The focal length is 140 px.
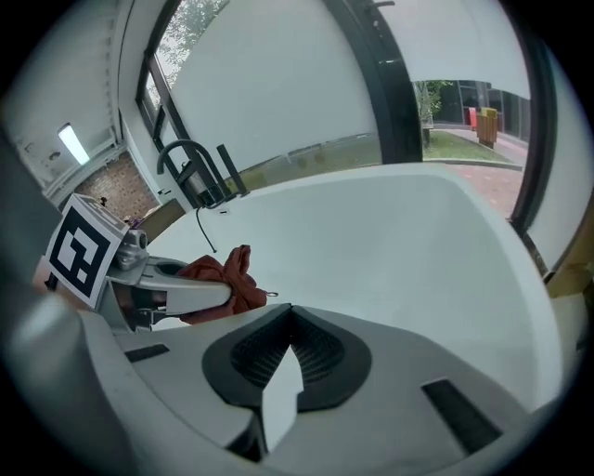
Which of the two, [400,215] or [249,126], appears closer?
[400,215]

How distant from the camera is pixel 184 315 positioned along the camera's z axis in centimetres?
12.5

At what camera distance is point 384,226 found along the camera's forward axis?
25.5cm

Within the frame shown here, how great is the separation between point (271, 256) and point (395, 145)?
2.272 ft

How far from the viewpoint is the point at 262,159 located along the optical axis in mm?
879

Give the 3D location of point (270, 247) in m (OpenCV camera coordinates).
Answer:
(-0.089, 0.035, 0.502)

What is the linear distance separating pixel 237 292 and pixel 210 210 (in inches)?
24.45

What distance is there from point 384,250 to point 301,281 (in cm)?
31.7

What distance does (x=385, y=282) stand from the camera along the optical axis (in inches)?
12.61

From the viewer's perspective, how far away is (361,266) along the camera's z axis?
13.23 inches

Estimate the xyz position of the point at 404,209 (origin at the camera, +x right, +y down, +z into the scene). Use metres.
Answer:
(0.201, -0.053, 0.217)

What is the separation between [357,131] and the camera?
1.722 ft

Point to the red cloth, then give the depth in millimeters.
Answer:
[228,274], 163 millimeters

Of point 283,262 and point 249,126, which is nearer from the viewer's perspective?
point 283,262

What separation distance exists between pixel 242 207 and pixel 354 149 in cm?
59.1

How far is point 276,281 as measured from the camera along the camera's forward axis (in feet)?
1.998

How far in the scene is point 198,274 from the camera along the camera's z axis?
14.8 cm

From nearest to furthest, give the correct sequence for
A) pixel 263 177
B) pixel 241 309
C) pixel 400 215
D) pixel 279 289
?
pixel 241 309, pixel 400 215, pixel 279 289, pixel 263 177
